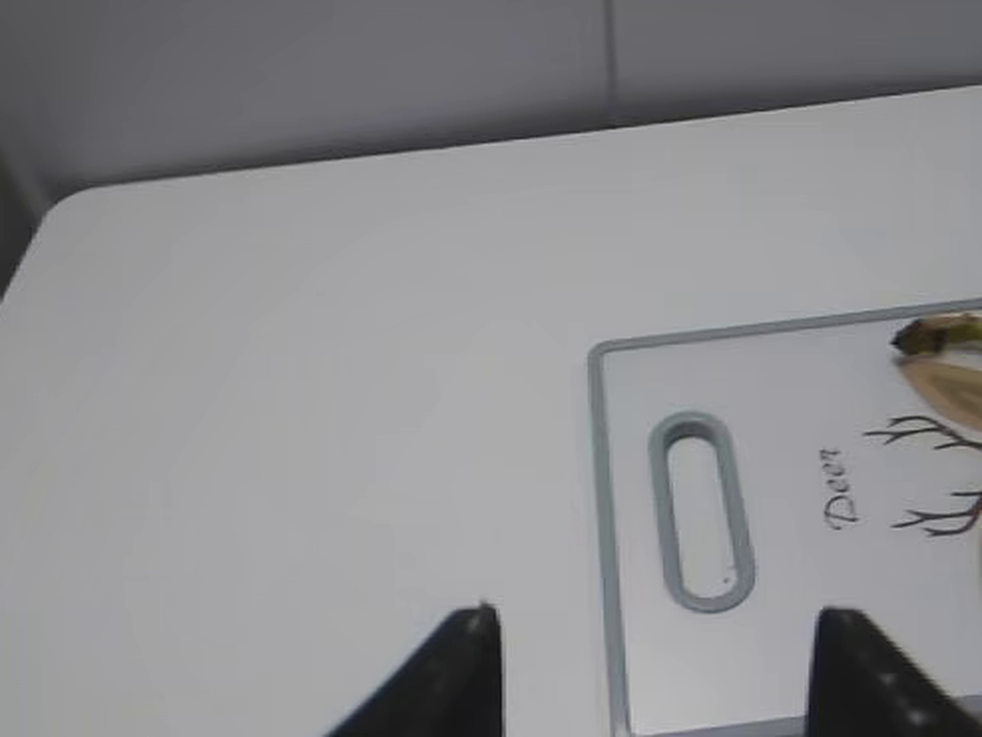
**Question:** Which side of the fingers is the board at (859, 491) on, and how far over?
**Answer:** 9.8 centimeters to the right

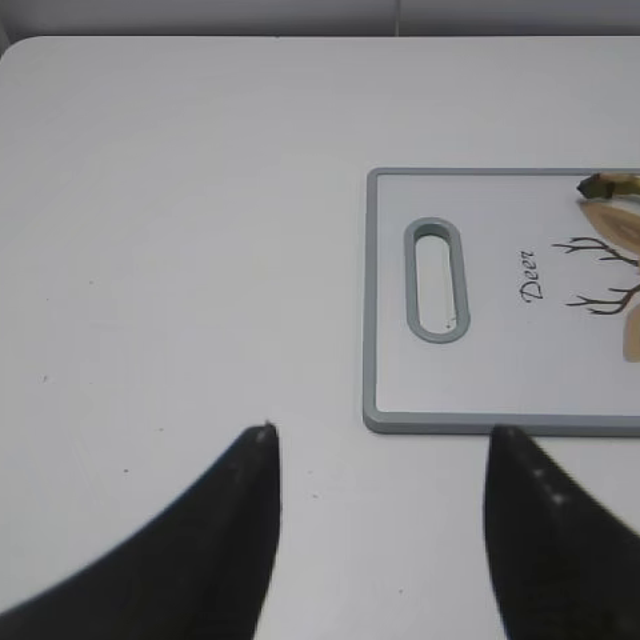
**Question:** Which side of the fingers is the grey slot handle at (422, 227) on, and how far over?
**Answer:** 3.3 centimeters to the right

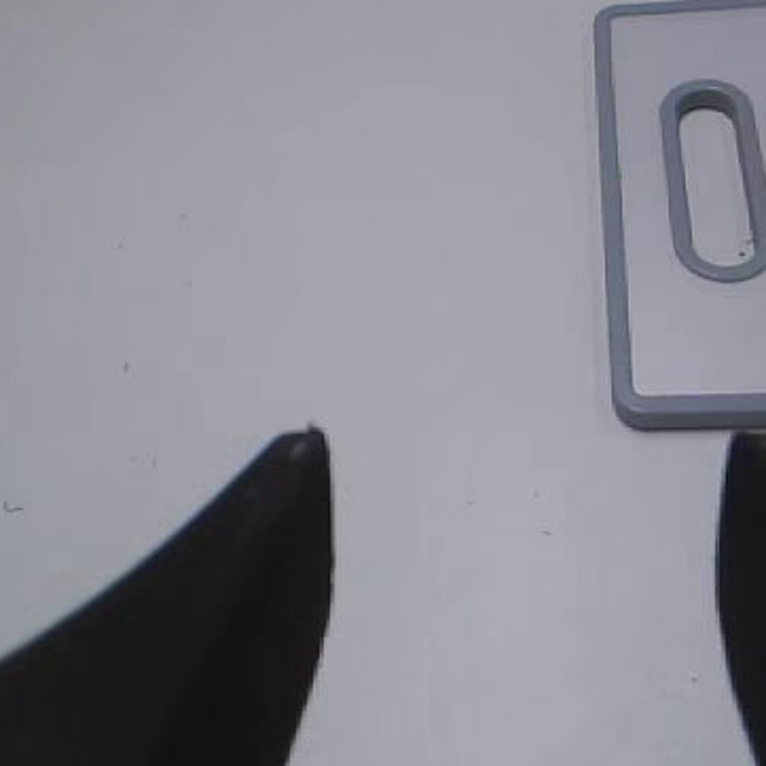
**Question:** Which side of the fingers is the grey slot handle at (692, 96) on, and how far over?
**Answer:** 8.0 centimeters to the right

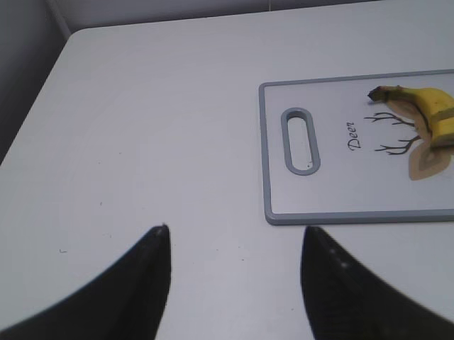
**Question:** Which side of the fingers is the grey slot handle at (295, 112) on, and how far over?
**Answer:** 8.4 centimeters to the right

